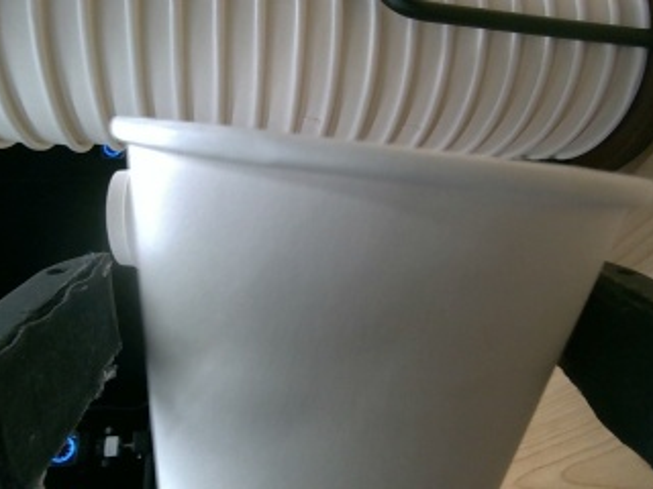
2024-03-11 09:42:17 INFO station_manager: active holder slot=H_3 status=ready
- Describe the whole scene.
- A plain white cup fills the middle of the view between two dark gripper fingers. Behind it is a pale, ribbed object lying sideways with a dark green bar near it. Part of a light wood-grain surface shows on the right, and the left side is dark with small blue lights.
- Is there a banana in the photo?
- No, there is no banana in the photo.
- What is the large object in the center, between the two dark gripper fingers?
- It is a plain white cup.
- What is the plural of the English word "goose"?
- Geese
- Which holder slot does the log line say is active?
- H_3
- For this photo, is point x=345, y=129 or the cup located at x=352, y=337 closer to the camera?
- The cup located at x=352, y=337
- i need the depth for point x=278, y=62
Give it in inches.
- 6 inches
